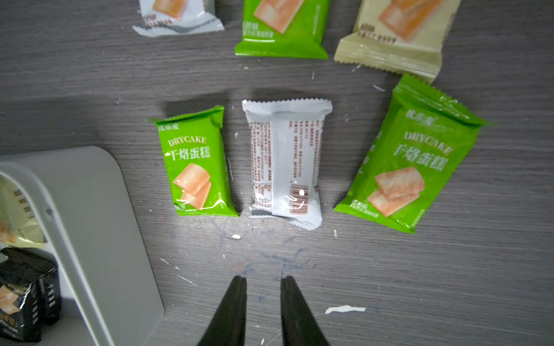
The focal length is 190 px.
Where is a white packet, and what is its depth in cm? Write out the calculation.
Location: (285, 124)
Edge pixels: (287, 100), (290, 221)
Apparent span = √((290 - 287)² + (221 - 100)²) = 121 px
True span ≈ 7.7 cm
Depth = focal length × true span / apparent span = 190 × 7.7 / 121 = 12.1 cm
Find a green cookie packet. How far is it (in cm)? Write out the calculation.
Location: (283, 25)
Edge pixels: (242, 27), (324, 29)
Apparent span = √((324 - 242)² + (29 - 27)²) = 82 px
True span ≈ 4.4 cm
Depth = focal length × true span / apparent span = 190 × 4.4 / 82 = 10.2 cm
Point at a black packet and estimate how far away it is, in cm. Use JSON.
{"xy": [45, 267], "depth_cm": 20.1}
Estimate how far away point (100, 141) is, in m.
0.162
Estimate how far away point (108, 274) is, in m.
0.148
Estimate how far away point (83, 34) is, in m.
0.139
